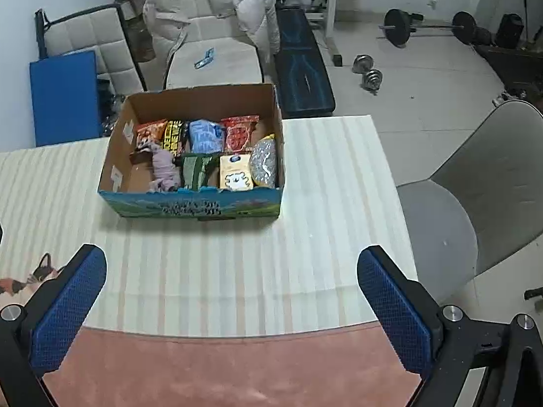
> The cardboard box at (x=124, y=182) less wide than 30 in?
Yes.
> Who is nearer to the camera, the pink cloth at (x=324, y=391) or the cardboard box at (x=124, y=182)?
The pink cloth.
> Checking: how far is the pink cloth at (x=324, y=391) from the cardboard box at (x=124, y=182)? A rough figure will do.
Close to 0.56 m.
